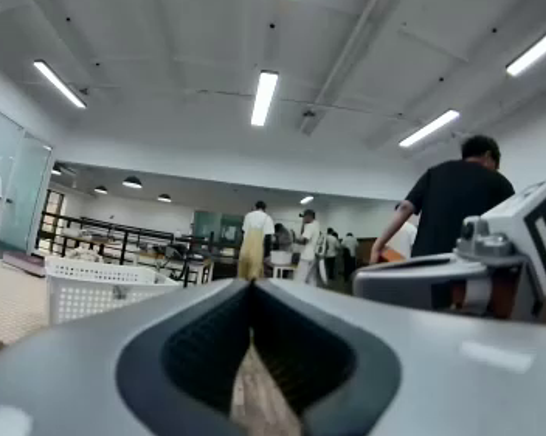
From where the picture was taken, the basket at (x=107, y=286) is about 0.49 metres away.
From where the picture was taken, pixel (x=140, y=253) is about 2.91 metres away.
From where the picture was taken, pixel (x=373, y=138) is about 4.77 metres away.
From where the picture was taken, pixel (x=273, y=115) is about 4.32 metres away.
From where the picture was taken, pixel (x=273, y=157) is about 4.51 metres away.
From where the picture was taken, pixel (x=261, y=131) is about 4.49 metres away.
